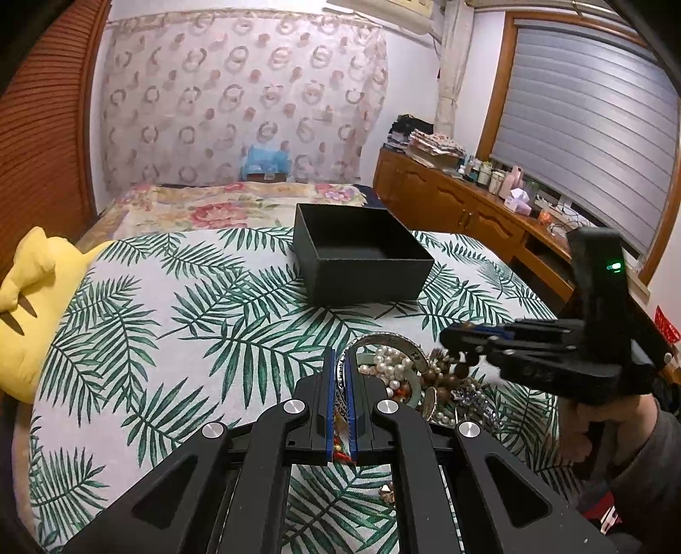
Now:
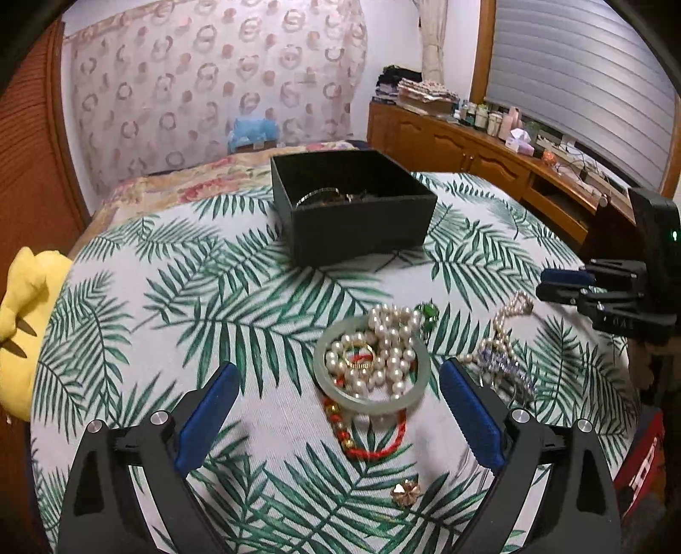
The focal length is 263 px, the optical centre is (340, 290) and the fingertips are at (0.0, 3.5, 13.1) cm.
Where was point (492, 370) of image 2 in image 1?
[465, 405]
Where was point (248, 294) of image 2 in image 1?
[270, 323]
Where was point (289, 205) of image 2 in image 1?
[315, 254]
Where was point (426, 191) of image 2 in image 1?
[425, 254]
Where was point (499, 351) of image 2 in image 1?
[472, 390]
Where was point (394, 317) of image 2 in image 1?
[393, 357]
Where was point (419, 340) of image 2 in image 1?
[411, 376]
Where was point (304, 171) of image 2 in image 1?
[325, 221]
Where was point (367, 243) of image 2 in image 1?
[372, 294]
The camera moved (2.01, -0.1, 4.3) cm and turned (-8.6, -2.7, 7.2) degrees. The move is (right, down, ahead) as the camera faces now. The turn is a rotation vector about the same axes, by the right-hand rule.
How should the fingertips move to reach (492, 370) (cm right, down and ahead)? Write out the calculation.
Same point in image 1: (465, 405)
Lens distortion: too large to triangulate
Depth ≈ 14.3 cm
Right of the camera ≈ 9.8 cm
Down from the camera ≈ 5.2 cm
Offset = (right, down, depth) − fingertips = (9.8, 5.2, 14.3) − (0.0, 3.5, 13.1) = (9.8, 1.7, 1.2) cm
Would the fingertips close on that exact spot? no
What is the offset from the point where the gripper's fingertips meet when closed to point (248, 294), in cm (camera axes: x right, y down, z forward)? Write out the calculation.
Same point in image 1: (270, 323)
Lens distortion: small
Without the rotation = (270, 323) rotated by (8.6, 2.7, -7.2) degrees = (286, 291)
Parallax in x = 286 − 248 = 38 px
Pixels from centre = 286 − 340 = -54 px
Depth = (focal length × move right − pixels from centre × move ahead) ÷ parallax = (263 × 2.01 − (-54) × 4.3) ÷ 38 = (528.63 − (-232.2)) ÷ 38 = 760.83 ÷ 38 = 20.0 cm
Right of the camera ≈ -7.3 cm
Down from the camera ≈ 0.3 cm
Offset = (right, down, depth) − fingertips = (-7.3, 0.3, 20.0) − (0.0, 3.5, 13.1) = (-7.3, -3.2, 6.9) cm
Would the fingertips close on that exact spot? no
